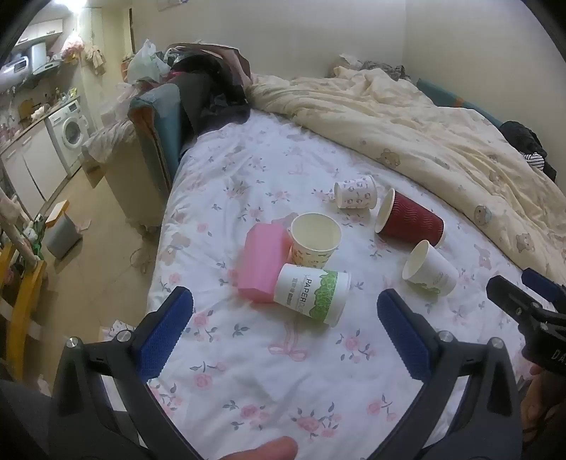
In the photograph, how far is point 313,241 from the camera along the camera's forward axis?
0.917 feet

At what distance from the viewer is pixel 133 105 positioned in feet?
1.051

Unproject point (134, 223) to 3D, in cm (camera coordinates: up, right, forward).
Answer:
(1.6, -73.5, 88.5)

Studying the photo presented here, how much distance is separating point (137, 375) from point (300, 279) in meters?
0.211

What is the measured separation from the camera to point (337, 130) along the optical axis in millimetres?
590

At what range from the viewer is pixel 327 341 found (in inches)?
9.67

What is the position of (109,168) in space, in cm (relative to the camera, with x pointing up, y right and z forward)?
(21.9, -66.1, 60.6)

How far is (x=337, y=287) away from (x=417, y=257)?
16.1 cm

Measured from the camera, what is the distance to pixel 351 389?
19.8cm

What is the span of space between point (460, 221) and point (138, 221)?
1.180m

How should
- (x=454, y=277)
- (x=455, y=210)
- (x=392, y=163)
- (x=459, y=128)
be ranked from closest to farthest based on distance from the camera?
(x=454, y=277) → (x=455, y=210) → (x=392, y=163) → (x=459, y=128)

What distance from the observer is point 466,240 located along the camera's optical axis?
1.138ft

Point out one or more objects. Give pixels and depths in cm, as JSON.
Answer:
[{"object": "pink box", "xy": [262, 262], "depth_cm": 26.9}, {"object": "bed", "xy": [248, 372], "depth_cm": 21.0}]

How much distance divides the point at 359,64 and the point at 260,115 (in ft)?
3.476

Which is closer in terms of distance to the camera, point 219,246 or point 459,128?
point 219,246

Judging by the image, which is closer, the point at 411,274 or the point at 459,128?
the point at 411,274

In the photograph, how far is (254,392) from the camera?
0.193m

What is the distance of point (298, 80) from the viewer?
1104mm
